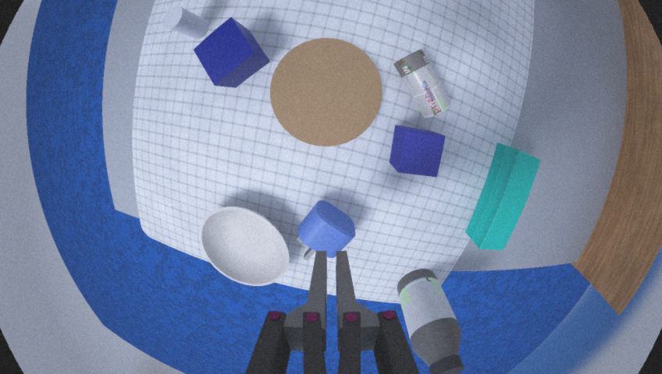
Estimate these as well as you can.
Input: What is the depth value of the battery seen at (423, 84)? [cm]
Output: 14.1 centimeters.
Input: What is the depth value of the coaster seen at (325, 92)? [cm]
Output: 16.6 centimeters.
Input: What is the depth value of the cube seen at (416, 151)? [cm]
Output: 15.2 centimeters.
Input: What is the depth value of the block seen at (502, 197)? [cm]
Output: 16.3 centimeters.
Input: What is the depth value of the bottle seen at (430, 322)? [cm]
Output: 16.4 centimeters.
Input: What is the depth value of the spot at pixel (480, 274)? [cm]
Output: 129.1 centimeters.
